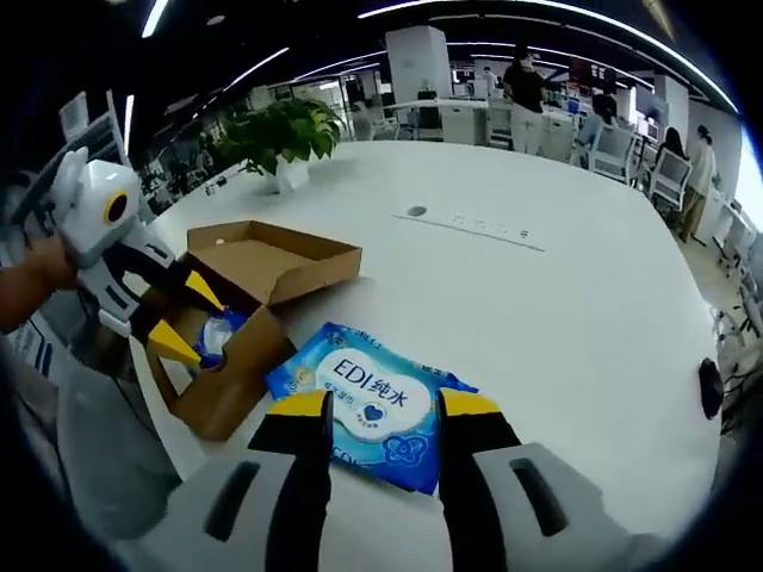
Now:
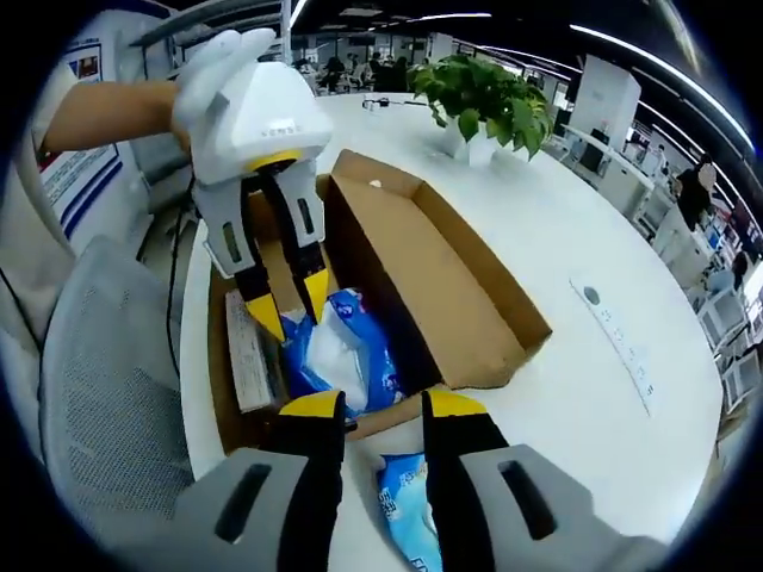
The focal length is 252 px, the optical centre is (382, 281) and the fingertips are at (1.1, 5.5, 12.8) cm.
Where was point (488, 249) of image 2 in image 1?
[308, 235]
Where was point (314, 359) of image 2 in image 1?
[212, 348]
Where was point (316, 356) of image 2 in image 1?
[212, 345]
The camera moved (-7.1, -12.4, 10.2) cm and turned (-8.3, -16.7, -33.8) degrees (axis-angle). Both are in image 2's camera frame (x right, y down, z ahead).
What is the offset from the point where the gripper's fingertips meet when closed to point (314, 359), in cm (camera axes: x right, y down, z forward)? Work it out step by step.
Match in image 1: (212, 348)
Lens distortion: too large to triangulate
Depth ≈ 18.7 cm
Right of the camera ≈ -5.4 cm
Down from the camera ≈ 6.1 cm
Offset = (right, down, depth) - fingertips = (-5.4, 6.1, 18.7) - (1.1, 5.5, 12.8) = (-6.5, 0.6, 5.9) cm
If I closed now, would that point be between the fingertips? no
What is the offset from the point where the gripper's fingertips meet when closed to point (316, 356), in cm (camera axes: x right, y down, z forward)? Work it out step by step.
Match in image 1: (212, 345)
Lens distortion: too large to triangulate
Depth ≈ 18.9 cm
Right of the camera ≈ -5.3 cm
Down from the camera ≈ 6.0 cm
Offset = (right, down, depth) - fingertips = (-5.3, 6.0, 18.9) - (1.1, 5.5, 12.8) = (-6.4, 0.5, 6.1) cm
If I closed now, would that point be between the fingertips? no
